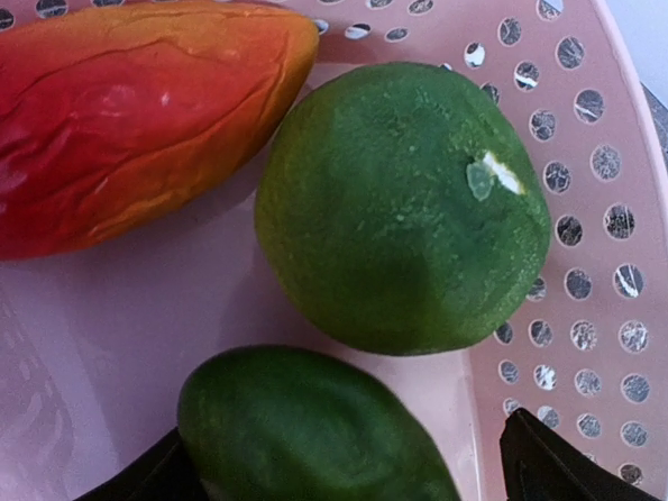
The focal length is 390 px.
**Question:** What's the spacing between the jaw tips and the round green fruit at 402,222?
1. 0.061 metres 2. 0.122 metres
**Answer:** 1

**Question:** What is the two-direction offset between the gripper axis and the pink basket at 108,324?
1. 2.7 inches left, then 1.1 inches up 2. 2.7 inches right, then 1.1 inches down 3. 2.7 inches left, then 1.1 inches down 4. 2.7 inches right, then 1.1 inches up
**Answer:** 1

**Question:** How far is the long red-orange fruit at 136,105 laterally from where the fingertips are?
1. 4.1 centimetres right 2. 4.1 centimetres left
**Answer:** 2

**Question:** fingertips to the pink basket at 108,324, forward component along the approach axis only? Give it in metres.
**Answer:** 0.009 metres

